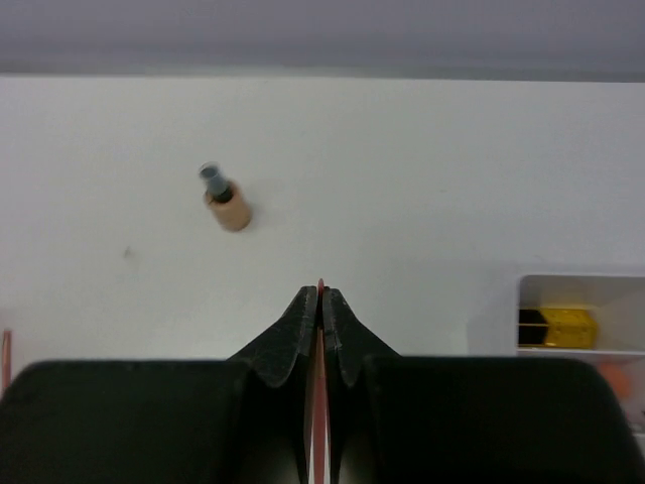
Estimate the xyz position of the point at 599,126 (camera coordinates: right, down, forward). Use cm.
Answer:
(33.0, -13.4, 46.2)

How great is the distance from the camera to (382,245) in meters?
0.418

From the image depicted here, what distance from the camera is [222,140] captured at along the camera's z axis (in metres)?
0.480

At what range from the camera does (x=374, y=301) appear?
395 millimetres

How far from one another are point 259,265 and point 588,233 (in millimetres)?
346

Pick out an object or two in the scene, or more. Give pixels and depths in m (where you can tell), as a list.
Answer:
- thin red stick [320,294]
- gold-black lipstick tube [557,328]: 0.319 m

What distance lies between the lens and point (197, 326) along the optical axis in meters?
0.394

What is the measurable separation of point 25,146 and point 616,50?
74.6 cm

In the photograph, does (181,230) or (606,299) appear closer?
(606,299)

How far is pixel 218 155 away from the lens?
47.1 centimetres

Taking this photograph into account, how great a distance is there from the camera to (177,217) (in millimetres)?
442

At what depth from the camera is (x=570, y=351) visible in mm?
262

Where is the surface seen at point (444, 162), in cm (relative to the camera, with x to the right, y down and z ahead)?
(14.4, -8.9, 45.3)

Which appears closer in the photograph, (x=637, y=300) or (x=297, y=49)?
(x=637, y=300)

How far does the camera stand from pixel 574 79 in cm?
50.8

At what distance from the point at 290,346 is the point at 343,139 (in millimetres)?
410

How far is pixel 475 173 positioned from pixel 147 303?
1.248 ft
